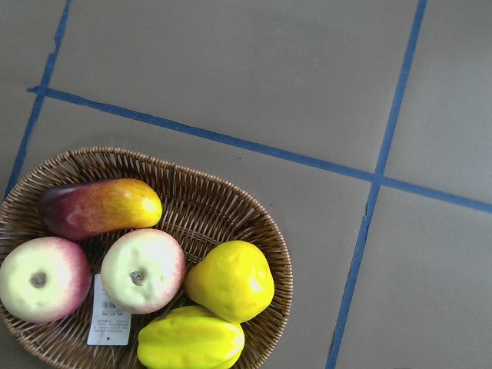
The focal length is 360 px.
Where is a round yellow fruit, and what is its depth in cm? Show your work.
Location: (231, 282)
Edge pixels: (206, 255), (262, 311)
Size in pixels = sqrt((262 - 206)^2 + (311 - 255)^2) = 79 px
Actual size: about 7.3 cm
Depth = focal length * actual size / size in pixels = 360 * 7.3 / 79 = 33.3 cm
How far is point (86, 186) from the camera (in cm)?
34.4
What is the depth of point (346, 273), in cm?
39.9
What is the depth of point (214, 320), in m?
0.34
